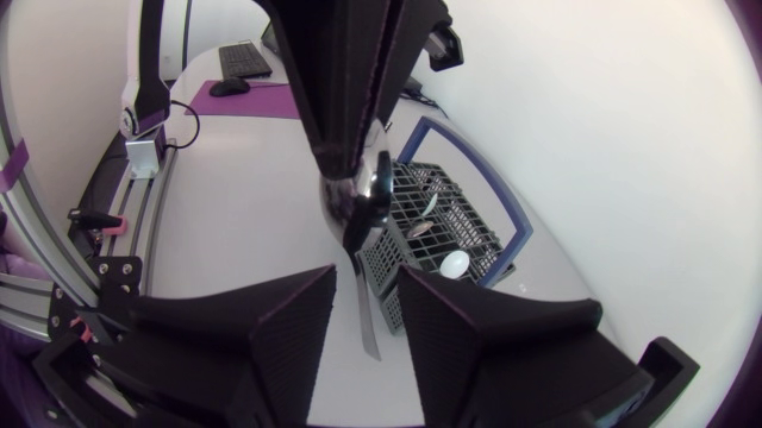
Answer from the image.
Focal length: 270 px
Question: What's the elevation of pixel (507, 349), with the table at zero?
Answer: 29.3 centimeters

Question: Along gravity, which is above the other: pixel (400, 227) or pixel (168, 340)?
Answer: pixel (168, 340)

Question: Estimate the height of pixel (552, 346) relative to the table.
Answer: 29.6 centimeters

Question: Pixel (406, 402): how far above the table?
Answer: 0.0 centimeters

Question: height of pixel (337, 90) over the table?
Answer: 30.6 centimeters

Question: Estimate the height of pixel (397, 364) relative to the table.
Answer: 0.0 centimeters

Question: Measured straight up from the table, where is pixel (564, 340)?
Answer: 29.8 centimeters

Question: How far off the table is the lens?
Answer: 33.1 centimeters

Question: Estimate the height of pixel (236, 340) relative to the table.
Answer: 28.4 centimeters

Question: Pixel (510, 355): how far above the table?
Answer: 29.3 centimeters

